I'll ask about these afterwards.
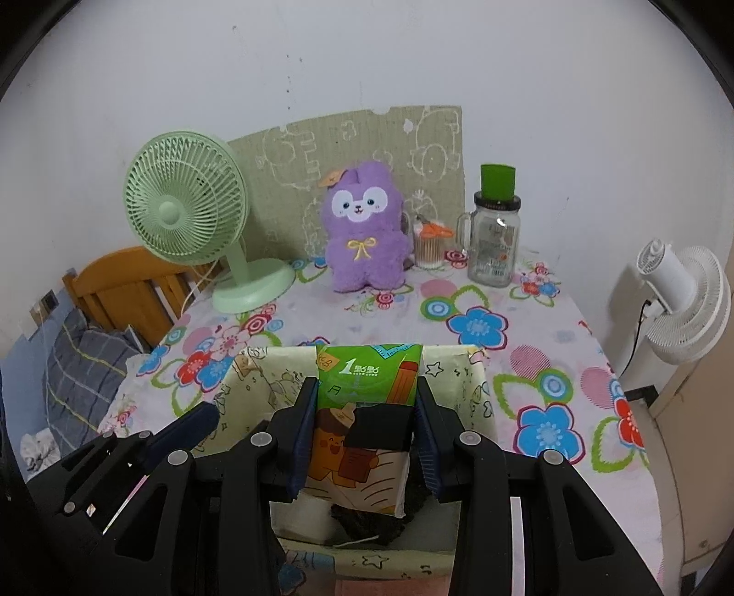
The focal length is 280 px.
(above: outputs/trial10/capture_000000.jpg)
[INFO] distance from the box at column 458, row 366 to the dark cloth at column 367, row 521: 133 mm.
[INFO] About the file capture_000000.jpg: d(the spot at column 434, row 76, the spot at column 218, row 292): 553 mm.
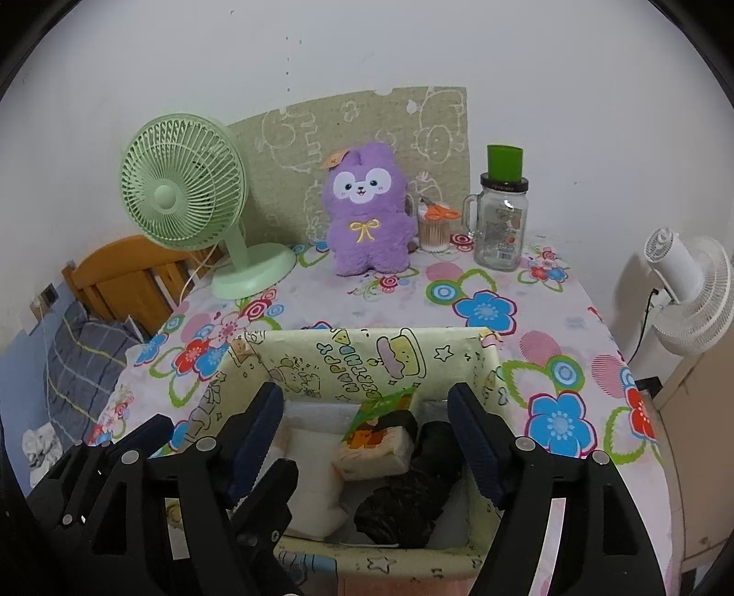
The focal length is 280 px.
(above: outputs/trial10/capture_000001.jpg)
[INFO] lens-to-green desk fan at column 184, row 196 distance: 289 mm.
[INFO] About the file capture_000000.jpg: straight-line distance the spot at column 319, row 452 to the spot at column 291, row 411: 22 mm.
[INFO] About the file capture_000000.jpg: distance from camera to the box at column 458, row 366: 204 mm.
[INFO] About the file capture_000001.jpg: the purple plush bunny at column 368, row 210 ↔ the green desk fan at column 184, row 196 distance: 261 mm.
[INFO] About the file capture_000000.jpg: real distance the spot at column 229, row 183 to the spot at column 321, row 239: 267 mm.
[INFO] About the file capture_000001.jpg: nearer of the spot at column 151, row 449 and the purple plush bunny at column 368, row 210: The spot at column 151, row 449.
